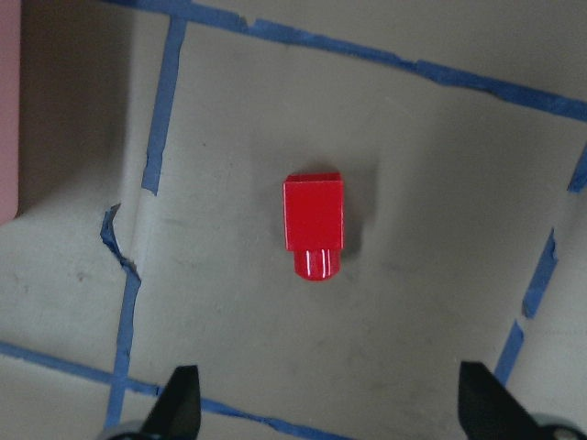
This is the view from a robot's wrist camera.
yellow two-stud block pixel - no yellow two-stud block in this image
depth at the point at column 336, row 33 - 22.7cm
